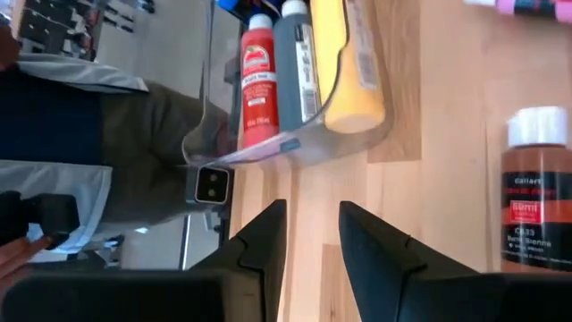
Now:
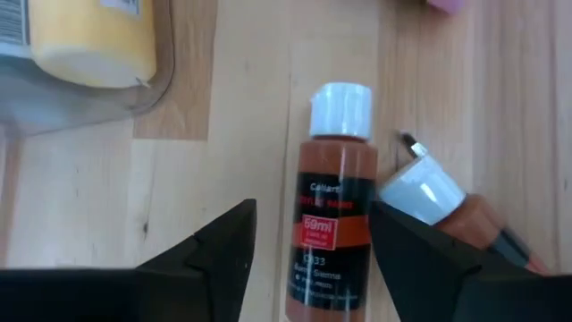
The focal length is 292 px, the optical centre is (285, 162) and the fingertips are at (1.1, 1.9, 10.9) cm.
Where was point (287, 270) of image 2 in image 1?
[499, 242]
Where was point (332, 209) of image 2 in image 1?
[537, 195]
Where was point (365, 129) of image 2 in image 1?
[561, 137]
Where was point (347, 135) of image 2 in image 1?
[544, 143]
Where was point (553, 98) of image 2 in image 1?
out of view
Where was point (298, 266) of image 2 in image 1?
[511, 237]
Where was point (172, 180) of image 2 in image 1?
[397, 188]
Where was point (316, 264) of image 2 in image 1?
[527, 234]
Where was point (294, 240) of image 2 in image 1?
[504, 219]
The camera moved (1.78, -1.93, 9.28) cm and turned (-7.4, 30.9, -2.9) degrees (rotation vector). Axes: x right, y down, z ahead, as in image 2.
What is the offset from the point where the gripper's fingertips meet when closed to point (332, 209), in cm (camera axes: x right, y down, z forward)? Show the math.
Same point in image 1: (537, 195)
Lens distortion: small
Without the rotation = (537, 195) rotated by (7.4, -30.9, 2.9) degrees = (335, 159)
Shift in y = 159 - 209 = -50 px
Pixels from centre = 159 - 162 = -3 px
Depth = (focal length * move down - pixels from centre * move ahead) / shift = (292 * (-1.93) - (-3) * 9.28) / (-50) = (-563.56 - (-27.84)) / (-50) = -535.72 / (-50) = 10.7 cm
Right of the camera = (x - centre x) * depth / focal length = (332 - 285) * 10.7 / 292 = 1.7 cm
Down from the camera = (y - centre y) * depth / focal length = (209 - 162) * 10.7 / 292 = 1.7 cm
Offset = (right, down, depth) - fingertips = (1.7, 1.7, 10.7) - (1.1, 1.9, 10.9) = (0.6, -0.2, -0.2) cm
Between the fingers? yes
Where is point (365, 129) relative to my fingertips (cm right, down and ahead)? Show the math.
Same point in image 1: (561, 137)
Lens distortion: small, but the point shifts too little to triangulate reliably
Depth by eye: about 11.8 cm
Right of the camera = (x - centre x) * depth / focal length = (365 - 285) * 11.8 / 292 = 3.2 cm
Down from the camera = (y - centre y) * depth / focal length = (129 - 162) * 11.8 / 292 = -1.3 cm
Offset = (right, down, depth) - fingertips = (3.2, -1.3, 11.8) - (1.1, 1.9, 10.9) = (2.1, -3.2, 0.9) cm
Between the fingers? no
